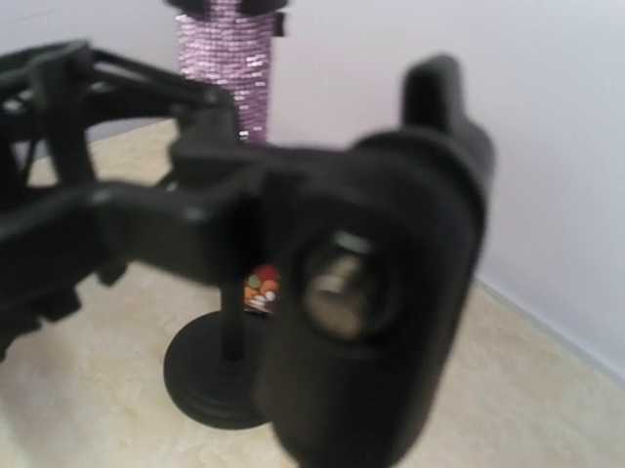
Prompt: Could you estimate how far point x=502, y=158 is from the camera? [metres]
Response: 0.465 m

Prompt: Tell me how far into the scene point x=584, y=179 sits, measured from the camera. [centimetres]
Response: 41.1 cm

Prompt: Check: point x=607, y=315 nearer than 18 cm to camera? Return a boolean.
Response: False

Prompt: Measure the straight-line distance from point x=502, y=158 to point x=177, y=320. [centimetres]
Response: 34.1 cm

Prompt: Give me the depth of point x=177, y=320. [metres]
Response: 0.426 m

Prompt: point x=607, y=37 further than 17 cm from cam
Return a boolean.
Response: True

